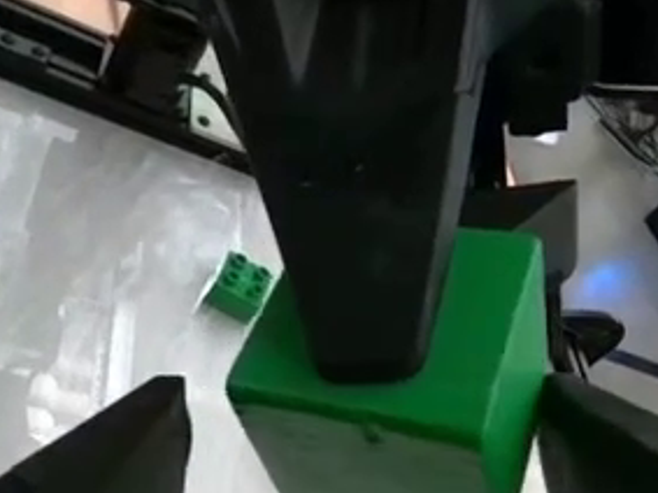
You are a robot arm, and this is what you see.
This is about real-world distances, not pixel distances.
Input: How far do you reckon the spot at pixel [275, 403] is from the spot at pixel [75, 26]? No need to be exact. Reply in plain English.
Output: Around 0.53 m, point to point.
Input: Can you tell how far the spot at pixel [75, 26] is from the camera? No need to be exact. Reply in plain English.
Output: The camera is 0.55 m from the spot at pixel [75, 26].
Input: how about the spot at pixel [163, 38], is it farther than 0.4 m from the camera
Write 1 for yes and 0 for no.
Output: 1
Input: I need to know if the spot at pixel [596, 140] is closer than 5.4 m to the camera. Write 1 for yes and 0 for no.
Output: 1
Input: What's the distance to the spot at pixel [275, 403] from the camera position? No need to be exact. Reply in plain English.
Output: Its depth is about 0.08 m.
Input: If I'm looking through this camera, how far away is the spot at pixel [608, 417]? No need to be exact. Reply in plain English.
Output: Close to 0.09 m.
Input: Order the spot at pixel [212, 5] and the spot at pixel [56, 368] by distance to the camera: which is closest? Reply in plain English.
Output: The spot at pixel [212, 5] is closer.
